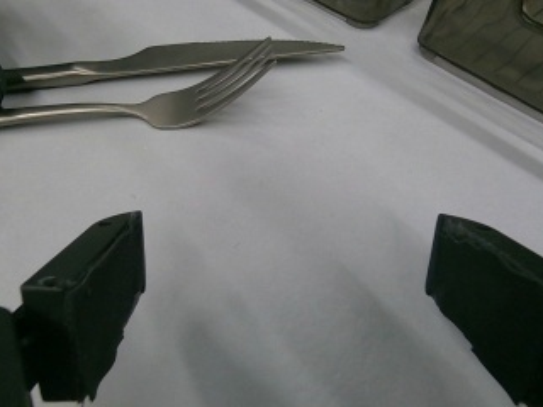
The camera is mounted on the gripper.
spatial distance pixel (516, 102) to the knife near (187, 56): 14.9 centimeters
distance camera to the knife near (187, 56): 17.3 centimeters
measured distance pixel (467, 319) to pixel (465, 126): 10.7 centimeters
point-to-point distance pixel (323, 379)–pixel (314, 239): 4.4 centimeters
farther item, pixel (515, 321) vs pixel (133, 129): pixel (133, 129)
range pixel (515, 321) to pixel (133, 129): 14.3 centimeters
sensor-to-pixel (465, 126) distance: 16.1 centimeters
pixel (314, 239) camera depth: 12.8 centimeters
